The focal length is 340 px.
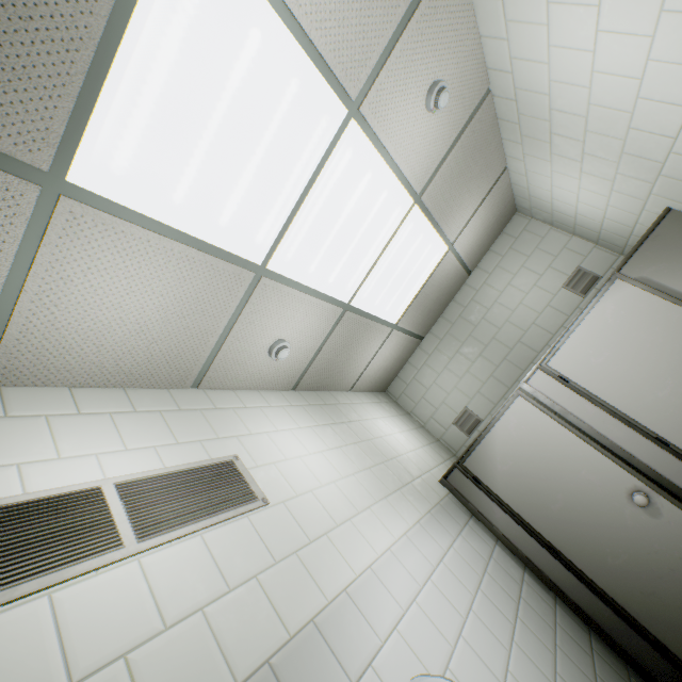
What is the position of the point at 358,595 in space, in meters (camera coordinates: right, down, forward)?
(0.08, 1.18, 1.58)

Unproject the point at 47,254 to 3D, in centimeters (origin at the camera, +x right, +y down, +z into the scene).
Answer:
(-112, -33, 130)

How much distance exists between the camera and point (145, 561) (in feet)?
3.92

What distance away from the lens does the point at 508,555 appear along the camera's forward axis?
2.73 metres

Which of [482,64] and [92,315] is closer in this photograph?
[92,315]

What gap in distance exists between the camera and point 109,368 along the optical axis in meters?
1.74

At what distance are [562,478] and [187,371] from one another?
275 centimetres

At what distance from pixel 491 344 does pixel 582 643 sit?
2692mm

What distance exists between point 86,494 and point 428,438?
3522 mm

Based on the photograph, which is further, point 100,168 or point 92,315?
point 92,315

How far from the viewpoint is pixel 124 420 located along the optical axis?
168 cm

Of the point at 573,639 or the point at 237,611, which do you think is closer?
the point at 237,611

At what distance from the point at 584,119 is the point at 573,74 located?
0.37 m

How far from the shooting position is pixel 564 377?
105 inches

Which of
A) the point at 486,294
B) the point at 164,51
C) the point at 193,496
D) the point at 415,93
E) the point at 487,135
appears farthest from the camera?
the point at 486,294

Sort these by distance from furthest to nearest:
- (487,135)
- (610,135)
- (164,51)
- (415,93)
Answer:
1. (487,135)
2. (610,135)
3. (415,93)
4. (164,51)

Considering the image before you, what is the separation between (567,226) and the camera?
12.1 feet

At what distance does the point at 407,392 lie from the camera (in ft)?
15.0

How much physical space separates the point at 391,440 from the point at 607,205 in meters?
2.82

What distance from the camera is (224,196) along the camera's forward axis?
162 cm

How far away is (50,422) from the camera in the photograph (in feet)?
4.73

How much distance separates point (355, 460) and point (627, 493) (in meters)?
1.85

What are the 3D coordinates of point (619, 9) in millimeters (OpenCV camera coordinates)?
(1241, -1478, 1519)
